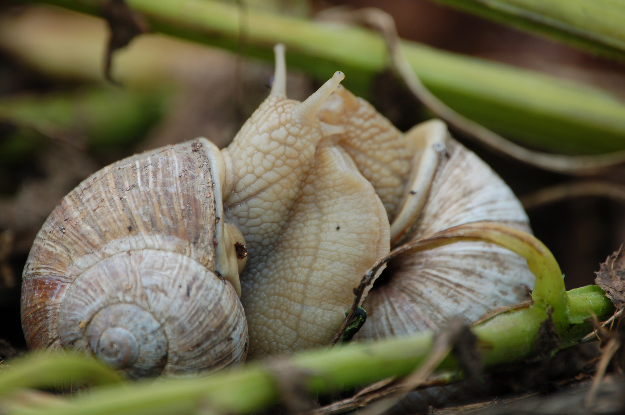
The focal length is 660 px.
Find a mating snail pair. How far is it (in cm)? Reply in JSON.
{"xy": [273, 221], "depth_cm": 12.2}
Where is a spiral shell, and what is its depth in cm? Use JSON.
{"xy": [136, 270], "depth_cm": 10.2}
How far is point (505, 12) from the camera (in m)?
0.135
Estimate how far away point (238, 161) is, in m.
0.120
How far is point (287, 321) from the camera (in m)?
0.120
